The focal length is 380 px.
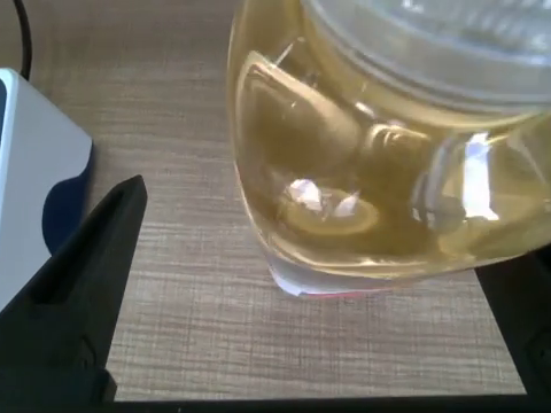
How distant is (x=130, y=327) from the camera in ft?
0.551

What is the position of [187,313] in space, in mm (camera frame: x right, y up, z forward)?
(-40, -49, 169)

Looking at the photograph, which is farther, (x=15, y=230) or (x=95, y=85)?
(x=95, y=85)

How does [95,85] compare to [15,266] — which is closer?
[15,266]

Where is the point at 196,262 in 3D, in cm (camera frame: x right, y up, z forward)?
(-3.8, -2.7, 17.8)

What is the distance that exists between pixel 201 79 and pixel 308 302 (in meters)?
0.136

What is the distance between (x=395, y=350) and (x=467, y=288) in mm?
47

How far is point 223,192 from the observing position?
0.623ft

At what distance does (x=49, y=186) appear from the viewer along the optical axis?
16.3 centimetres

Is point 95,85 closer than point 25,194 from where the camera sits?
No

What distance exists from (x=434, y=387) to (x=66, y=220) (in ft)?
0.596

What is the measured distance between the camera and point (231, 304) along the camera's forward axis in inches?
6.72

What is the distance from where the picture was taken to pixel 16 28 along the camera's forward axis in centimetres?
22.4

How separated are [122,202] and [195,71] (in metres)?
0.137

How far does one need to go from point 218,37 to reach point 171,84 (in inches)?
1.65

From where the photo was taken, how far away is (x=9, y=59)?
21.9cm

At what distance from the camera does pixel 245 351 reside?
0.534ft

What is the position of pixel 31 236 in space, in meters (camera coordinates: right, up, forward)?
(-0.102, -0.013, 0.152)

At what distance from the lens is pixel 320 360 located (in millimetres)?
161

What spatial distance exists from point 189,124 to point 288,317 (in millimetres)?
113

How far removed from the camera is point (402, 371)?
161mm
